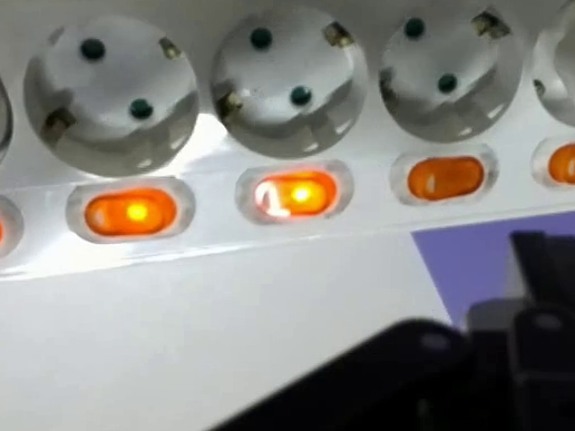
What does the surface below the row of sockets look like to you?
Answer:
It is a plain white surface with a purple area on the right.
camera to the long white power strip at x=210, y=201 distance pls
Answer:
About 8.6 inches.
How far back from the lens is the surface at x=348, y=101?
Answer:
About 8.5 inches.
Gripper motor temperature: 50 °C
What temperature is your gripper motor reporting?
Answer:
My gripper motor is reporting 50 °C.
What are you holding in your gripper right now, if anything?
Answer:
Nothing visible
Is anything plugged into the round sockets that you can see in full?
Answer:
No, the sockets in full view are all empty.
